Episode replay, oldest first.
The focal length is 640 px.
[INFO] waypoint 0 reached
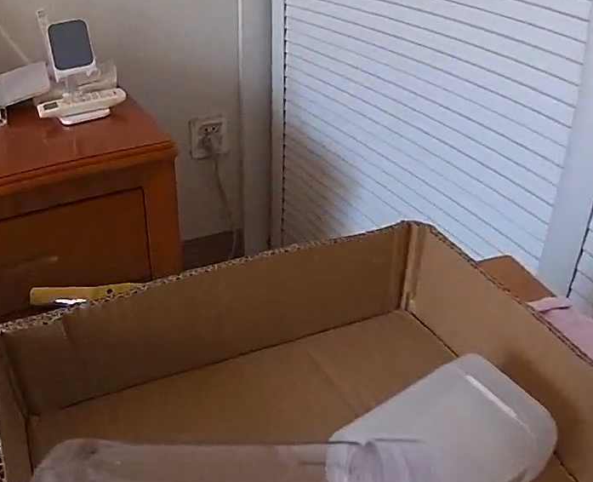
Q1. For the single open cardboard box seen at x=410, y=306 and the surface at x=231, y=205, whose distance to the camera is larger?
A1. the surface at x=231, y=205

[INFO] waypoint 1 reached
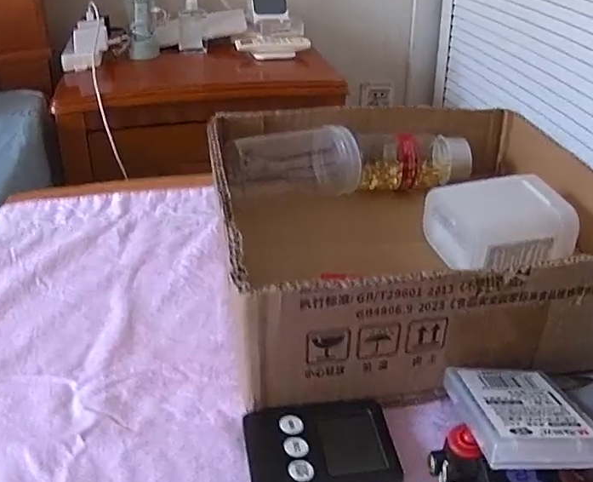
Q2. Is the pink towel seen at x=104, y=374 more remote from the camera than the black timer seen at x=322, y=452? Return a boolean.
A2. true

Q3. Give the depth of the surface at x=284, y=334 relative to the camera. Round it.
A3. 28 cm

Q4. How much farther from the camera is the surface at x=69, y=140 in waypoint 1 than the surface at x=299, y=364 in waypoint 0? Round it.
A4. 61 cm

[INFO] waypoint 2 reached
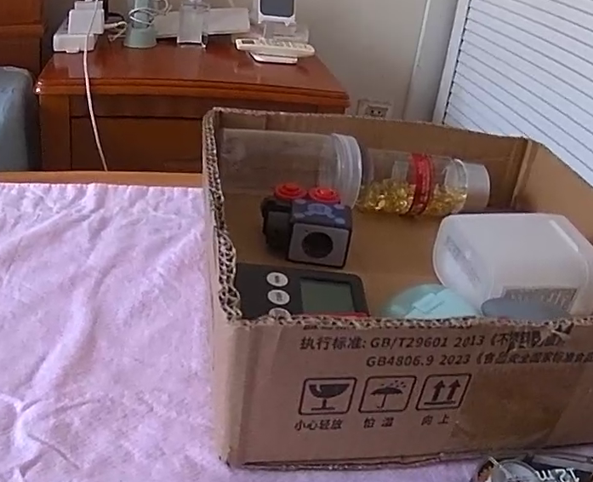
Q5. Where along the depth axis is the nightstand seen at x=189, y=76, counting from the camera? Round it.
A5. 94 cm

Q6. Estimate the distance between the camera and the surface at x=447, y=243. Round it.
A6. 35 cm

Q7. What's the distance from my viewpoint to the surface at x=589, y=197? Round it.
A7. 40 cm

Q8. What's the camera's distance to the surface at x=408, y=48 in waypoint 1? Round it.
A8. 143 cm

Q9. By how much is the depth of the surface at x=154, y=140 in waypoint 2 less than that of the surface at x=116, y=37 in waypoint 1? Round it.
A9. 21 cm

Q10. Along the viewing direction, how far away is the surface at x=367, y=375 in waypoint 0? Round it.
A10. 35 cm

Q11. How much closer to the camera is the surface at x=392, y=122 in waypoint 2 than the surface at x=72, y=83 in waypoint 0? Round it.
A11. 49 cm

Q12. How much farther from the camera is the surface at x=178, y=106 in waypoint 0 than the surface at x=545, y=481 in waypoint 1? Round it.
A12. 101 cm

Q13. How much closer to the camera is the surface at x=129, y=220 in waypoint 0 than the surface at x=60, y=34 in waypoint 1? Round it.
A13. 32 cm

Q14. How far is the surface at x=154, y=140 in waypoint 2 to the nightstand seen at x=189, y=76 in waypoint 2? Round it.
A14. 11 cm

